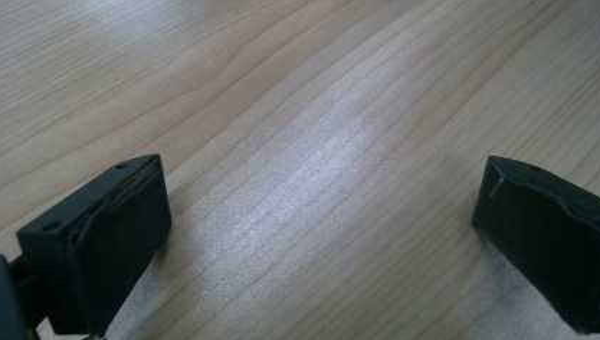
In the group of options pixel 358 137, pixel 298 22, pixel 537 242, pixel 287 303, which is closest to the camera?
pixel 537 242

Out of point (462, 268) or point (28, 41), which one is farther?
point (28, 41)

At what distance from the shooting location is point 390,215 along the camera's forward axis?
0.10 meters

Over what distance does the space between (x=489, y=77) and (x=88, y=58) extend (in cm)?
15.7

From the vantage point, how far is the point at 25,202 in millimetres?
99

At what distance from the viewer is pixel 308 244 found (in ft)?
0.31

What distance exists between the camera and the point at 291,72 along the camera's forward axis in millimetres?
120

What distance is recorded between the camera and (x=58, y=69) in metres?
0.12

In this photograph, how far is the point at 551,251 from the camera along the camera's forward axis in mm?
63

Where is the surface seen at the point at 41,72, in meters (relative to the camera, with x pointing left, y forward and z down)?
(0.098, 0.118, -0.037)

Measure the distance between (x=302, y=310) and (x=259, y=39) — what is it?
0.10 meters

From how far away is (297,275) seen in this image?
3.61 inches

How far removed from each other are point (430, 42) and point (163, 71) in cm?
10.7

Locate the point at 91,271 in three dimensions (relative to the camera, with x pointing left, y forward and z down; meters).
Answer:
(0.038, 0.057, 0.019)

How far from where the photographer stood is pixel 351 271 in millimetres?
92

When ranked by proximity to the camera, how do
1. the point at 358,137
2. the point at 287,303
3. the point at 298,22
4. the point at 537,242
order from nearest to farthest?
the point at 537,242, the point at 287,303, the point at 358,137, the point at 298,22

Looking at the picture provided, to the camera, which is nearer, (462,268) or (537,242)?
(537,242)

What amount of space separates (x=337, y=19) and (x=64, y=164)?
0.381 ft

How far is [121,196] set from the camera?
0.216 ft

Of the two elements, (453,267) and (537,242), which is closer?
(537,242)

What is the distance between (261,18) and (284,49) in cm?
2.0

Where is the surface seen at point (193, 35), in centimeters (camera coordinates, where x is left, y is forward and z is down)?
(4.3, 12.7, -5.5)

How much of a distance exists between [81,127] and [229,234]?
0.07m
